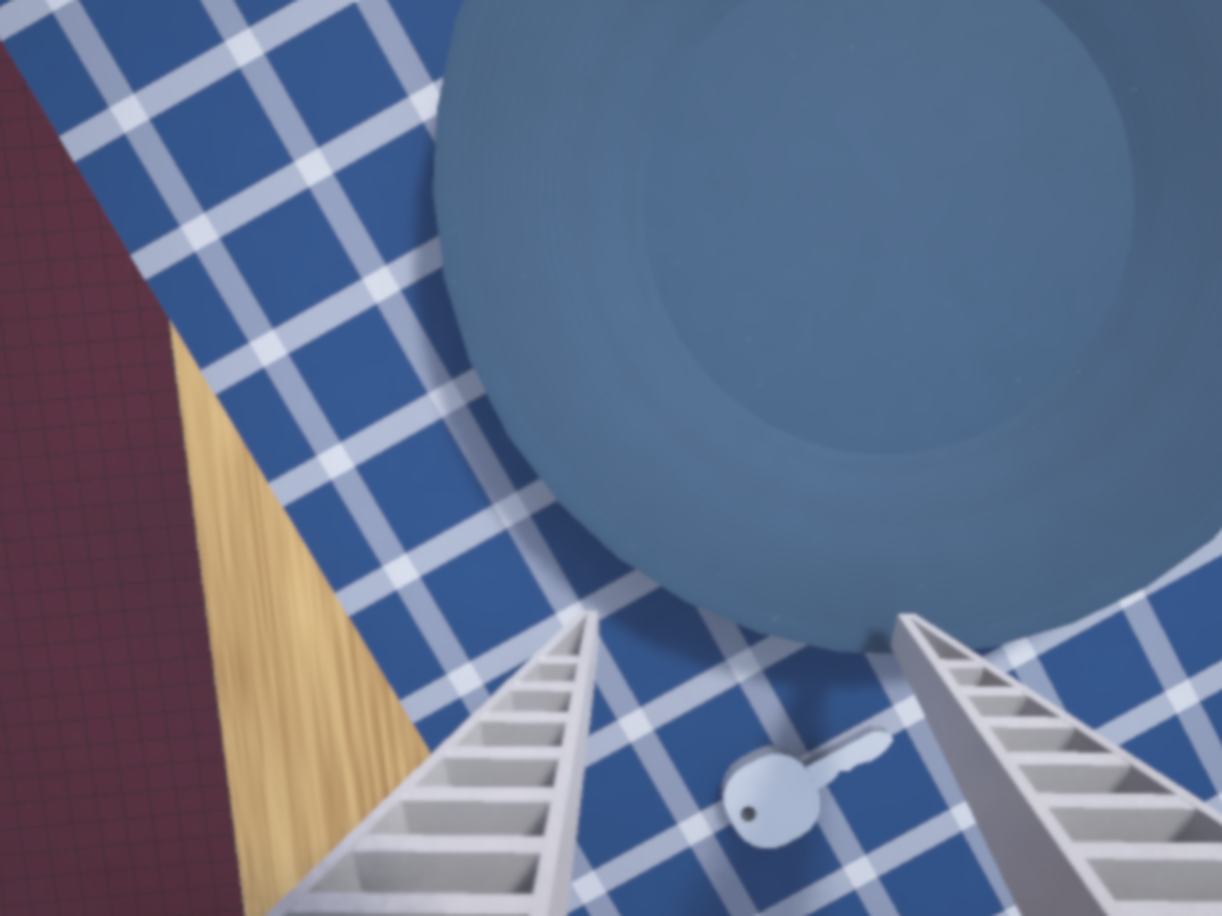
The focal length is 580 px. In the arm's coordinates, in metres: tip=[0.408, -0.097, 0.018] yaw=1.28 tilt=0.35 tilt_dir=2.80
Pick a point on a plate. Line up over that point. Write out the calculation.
Plate: pixel (897, 262)
Going straight down, the gripper lands at: (742, 621)
Gap right in the picture ~ 0.038 m
Gap up in the picture ~ 0.080 m
Picture right, in the arm's axes = (cos(yaw), sin(yaw)) = (cos(1.28), sin(1.28)) = (0.287, 0.958)
Picture up, in the arm's axes = (-sin(yaw), cos(yaw)) = (-0.958, 0.287)
Move = gap right * picture right + gap up * picture up = 0.038 * (0.287, 0.958) + 0.080 * (-0.958, 0.287) = (-0.066, 0.059) m
Target = tip + move = (0.408, -0.097) + (-0.066, 0.059) = (0.342, -0.038) m
Distance to move = sqrt((-0.066)**2 + 0.059**2) = 0.089 m
Lined up before moving (within 0.02 m)? 0.089 >= 0.02, so no
